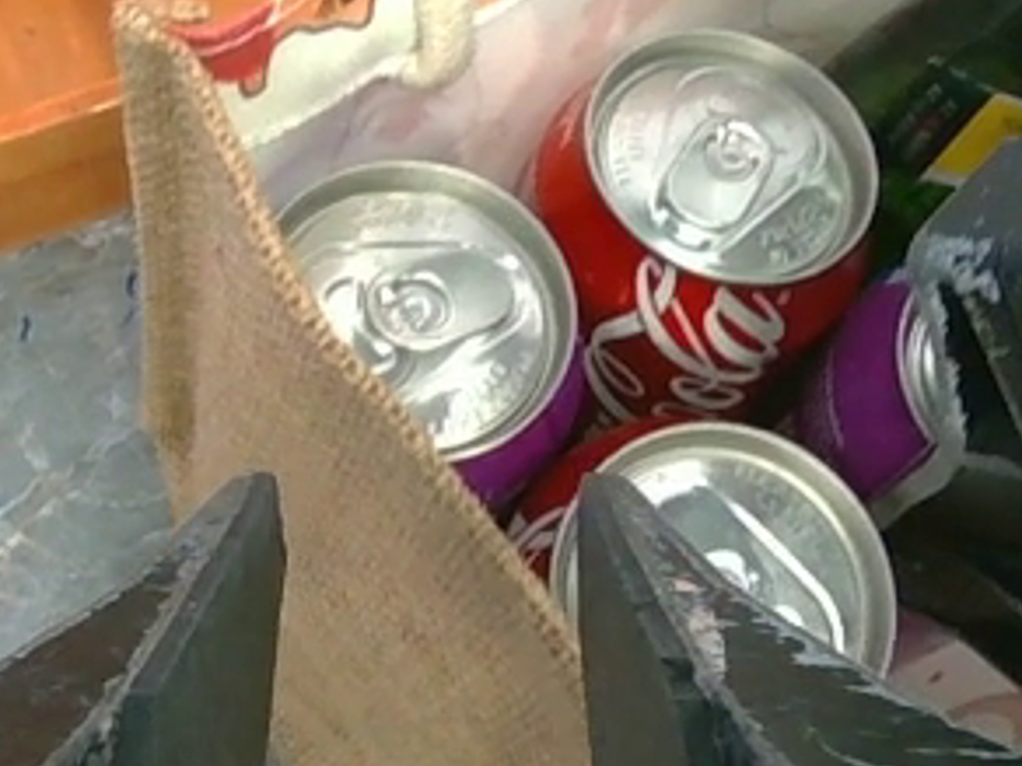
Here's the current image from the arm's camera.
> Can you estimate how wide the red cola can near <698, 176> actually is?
approx. 5.8 centimetres
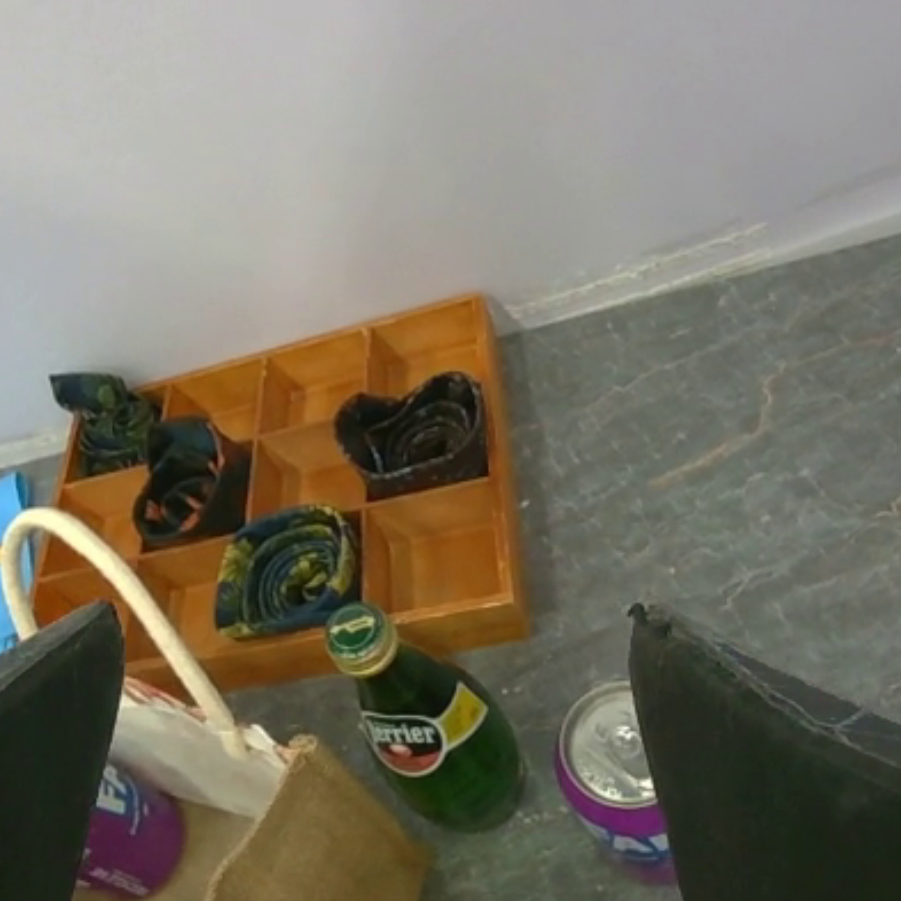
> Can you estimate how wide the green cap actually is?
approx. 2.8 centimetres
